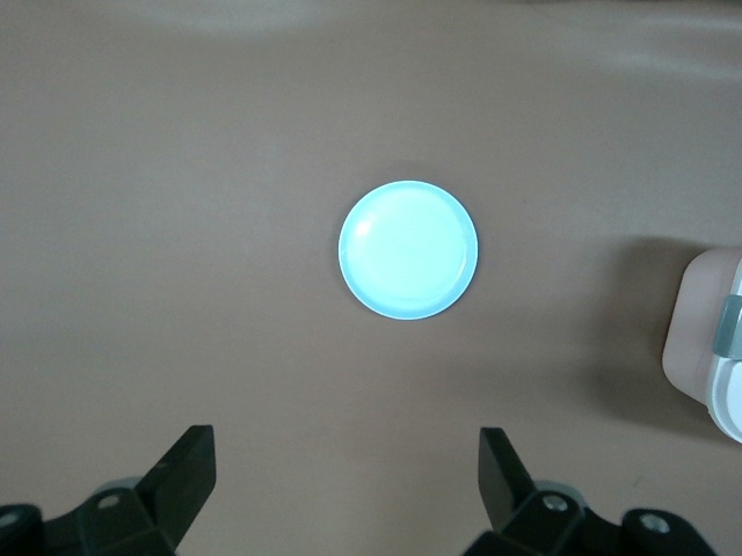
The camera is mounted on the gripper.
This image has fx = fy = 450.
Give me the depth of the light blue plate. Answer: Looks like 0.612 m.
What does the light blue plate measure across? Answer: roughly 0.185 m
